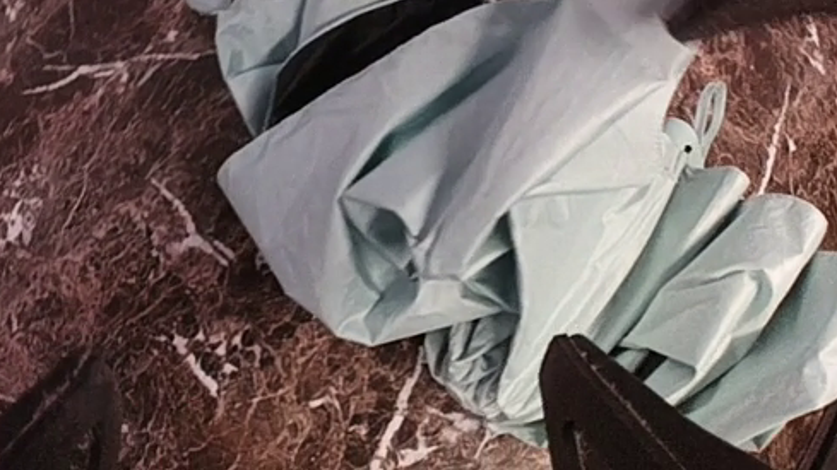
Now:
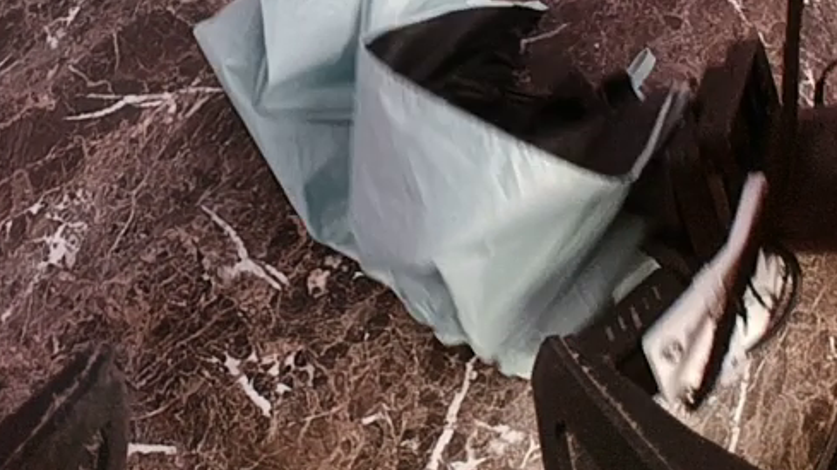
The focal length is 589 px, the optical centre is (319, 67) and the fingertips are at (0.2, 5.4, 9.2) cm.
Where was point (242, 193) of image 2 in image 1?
[191, 165]
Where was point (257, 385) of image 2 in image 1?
[204, 364]
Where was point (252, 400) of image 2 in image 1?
[200, 380]
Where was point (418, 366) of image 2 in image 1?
[368, 348]
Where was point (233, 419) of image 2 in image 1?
[181, 399]
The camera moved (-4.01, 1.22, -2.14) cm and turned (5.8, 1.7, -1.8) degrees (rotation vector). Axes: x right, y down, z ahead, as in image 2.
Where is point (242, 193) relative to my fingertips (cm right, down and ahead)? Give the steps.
Match in image 1: (191, 165)
Lens distortion: small
Corrected for the turn = (191, 165) rotated by (-5.8, -1.7, 1.8) degrees = (165, 224)
Parallax in x = 165 − 242 = -77 px
Pixels from centre = 165 − 319 = -154 px
Depth = (focal length × move right − pixels from centre × move ahead) / parallax = (589 × (-4.01) − (-154) × (-2.14)) / (-77) = (-2361.89 − 329.56) / (-77) = -2691.45 / (-77) = 35.0 cm
Right of the camera ≈ -4.7 cm
Down from the camera ≈ 7.7 cm
Offset = (right, down, depth) − fingertips = (-4.7, 7.7, 35.0) − (0.2, 5.4, 9.2) = (-4.9, 2.3, 25.8) cm
Between the fingers? no
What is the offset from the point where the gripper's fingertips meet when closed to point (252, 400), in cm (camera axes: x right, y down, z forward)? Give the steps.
Match in image 1: (200, 380)
Lens distortion: too large to triangulate
Estimated depth ≈ 27.3 cm
Right of the camera ≈ -3.5 cm
Down from the camera ≈ 17.5 cm
Offset = (right, down, depth) − fingertips = (-3.5, 17.5, 27.3) − (0.2, 5.4, 9.2) = (-3.7, 12.1, 18.1) cm
Between the fingers? no
